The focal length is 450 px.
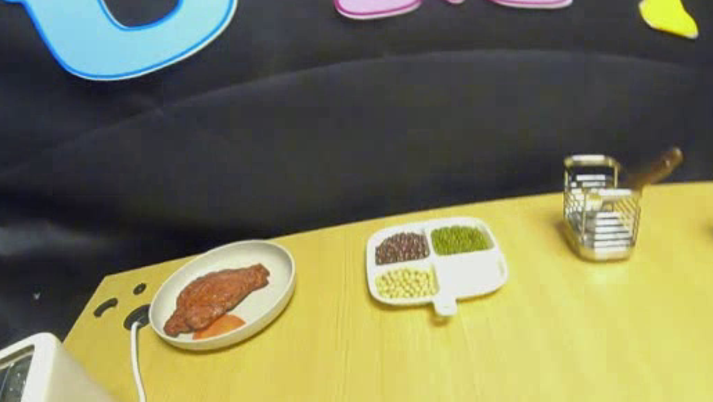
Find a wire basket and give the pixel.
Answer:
(601,210)

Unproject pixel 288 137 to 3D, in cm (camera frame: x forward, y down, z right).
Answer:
(65.7, -10.8, -9.3)

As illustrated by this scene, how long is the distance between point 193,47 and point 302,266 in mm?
384

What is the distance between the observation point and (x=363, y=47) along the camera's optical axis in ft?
1.942

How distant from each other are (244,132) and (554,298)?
0.478 metres

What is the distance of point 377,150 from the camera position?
67.0cm

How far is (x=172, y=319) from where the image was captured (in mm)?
520

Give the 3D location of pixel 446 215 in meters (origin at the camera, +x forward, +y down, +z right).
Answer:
(0.657, 0.019, 0.130)

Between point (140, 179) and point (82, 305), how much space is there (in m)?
0.391

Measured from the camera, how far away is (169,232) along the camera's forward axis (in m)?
0.739

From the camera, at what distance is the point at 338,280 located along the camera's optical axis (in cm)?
56.2

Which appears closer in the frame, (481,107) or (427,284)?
(427,284)

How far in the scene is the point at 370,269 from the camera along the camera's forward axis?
541mm

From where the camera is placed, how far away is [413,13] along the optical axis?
0.567m

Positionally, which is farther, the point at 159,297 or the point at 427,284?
the point at 159,297

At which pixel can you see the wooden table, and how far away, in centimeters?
[543, 373], 36.5 centimeters

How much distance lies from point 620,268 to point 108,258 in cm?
83.4

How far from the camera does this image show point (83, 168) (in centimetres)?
65.8

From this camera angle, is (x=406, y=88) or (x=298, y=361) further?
(x=406, y=88)
